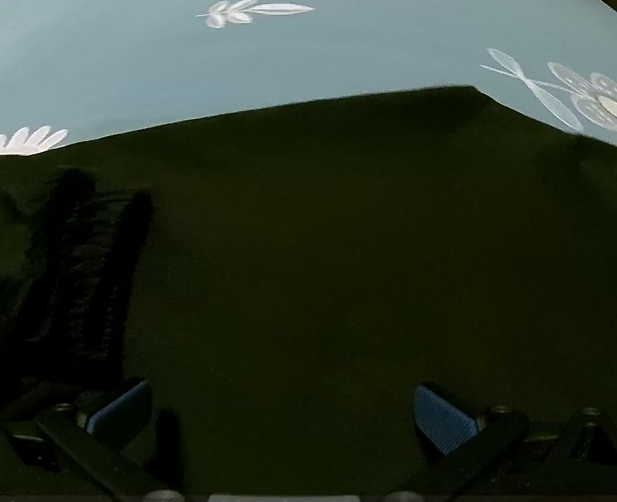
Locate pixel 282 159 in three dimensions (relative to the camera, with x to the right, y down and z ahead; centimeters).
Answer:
(-1.4, -5.2, 22.8)

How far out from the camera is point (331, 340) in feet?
0.56

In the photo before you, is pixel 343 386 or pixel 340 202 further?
pixel 340 202

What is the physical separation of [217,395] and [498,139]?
0.23 meters

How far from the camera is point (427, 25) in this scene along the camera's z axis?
0.37m

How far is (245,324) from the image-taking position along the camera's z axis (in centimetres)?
17.5

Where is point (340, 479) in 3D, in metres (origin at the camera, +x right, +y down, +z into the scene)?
(0.013, 0.087, 0.138)

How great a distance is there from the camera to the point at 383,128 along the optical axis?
0.24 meters

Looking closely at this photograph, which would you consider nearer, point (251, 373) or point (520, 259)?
point (251, 373)

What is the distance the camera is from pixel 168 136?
0.24 meters

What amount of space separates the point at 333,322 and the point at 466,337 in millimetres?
61

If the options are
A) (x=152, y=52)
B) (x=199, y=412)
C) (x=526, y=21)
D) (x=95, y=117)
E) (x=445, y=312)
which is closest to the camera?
(x=199, y=412)

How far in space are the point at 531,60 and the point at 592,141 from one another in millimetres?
172

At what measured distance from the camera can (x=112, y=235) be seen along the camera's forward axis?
0.18m

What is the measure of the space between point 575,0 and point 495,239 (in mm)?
741

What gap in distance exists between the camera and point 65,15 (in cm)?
44.0

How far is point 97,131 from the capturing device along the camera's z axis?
0.27m
